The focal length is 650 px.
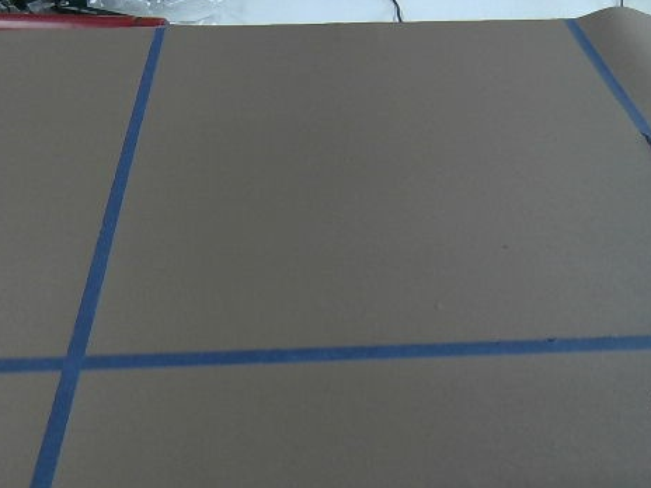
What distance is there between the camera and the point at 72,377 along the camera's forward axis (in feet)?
1.144

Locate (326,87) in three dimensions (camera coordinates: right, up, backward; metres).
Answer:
(0.001, 0.133, -0.565)

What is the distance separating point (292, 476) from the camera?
30.8 cm

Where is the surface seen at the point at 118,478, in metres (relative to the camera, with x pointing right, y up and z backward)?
(-0.099, -0.113, -0.307)

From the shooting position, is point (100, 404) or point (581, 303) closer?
point (100, 404)

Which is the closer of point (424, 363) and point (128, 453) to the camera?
point (128, 453)

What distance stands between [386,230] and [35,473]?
0.824 feet

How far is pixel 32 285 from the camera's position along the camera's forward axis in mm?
398

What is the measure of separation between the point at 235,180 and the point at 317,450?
8.78 inches

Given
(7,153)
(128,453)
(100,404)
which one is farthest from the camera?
(7,153)

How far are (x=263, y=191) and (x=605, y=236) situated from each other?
23.3 centimetres

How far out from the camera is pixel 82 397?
340 millimetres

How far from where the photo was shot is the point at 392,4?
0.924 m

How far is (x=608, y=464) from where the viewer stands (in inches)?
12.35

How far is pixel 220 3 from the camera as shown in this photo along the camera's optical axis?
2.981ft

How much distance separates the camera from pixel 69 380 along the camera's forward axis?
348mm

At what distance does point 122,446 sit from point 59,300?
112mm

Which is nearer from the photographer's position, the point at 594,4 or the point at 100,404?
the point at 100,404

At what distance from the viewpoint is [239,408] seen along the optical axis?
13.21 inches

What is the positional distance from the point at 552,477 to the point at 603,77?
0.396 meters

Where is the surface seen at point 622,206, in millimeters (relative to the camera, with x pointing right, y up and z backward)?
(205, 26, -455)

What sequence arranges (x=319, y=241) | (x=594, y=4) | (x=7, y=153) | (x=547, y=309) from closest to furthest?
(x=547, y=309) < (x=319, y=241) < (x=7, y=153) < (x=594, y=4)

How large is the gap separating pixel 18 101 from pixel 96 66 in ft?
0.251
